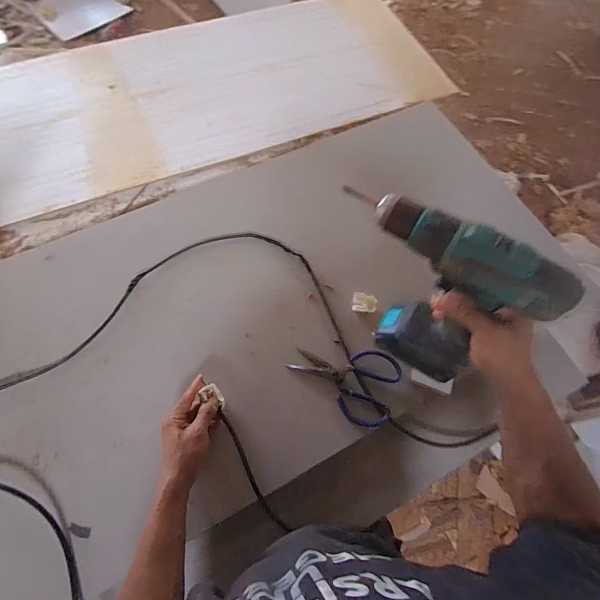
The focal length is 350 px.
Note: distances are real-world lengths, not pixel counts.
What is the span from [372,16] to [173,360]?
1.095 metres

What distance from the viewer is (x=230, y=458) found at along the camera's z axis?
1.828 ft

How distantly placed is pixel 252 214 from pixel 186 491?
0.666 meters

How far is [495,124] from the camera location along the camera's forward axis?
6.438 ft

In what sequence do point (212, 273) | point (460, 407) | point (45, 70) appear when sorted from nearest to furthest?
point (460, 407), point (212, 273), point (45, 70)

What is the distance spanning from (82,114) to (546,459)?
1.154 meters

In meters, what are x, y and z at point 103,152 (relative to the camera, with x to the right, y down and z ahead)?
(-0.473, -0.356, 0.844)

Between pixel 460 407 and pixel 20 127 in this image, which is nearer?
pixel 460 407

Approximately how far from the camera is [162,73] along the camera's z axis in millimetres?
931

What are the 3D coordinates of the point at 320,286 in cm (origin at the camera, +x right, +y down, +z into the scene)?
(4.1, -2.6, 68.2)

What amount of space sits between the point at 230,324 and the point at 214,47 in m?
0.776

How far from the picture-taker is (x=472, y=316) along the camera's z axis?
35.2 cm

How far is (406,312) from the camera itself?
46.1cm

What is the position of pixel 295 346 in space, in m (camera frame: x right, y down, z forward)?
(-0.008, 0.083, 0.632)

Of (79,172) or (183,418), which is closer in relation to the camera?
(183,418)

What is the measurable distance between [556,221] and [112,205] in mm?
1941

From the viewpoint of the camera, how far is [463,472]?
1301mm

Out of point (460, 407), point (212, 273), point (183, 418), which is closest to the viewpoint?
point (183, 418)

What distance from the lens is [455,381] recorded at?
1.967 ft

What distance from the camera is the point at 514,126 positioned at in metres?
1.936

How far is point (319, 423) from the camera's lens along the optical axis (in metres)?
0.590

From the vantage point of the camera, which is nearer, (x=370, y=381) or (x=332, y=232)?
(x=370, y=381)

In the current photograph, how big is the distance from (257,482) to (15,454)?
0.391m
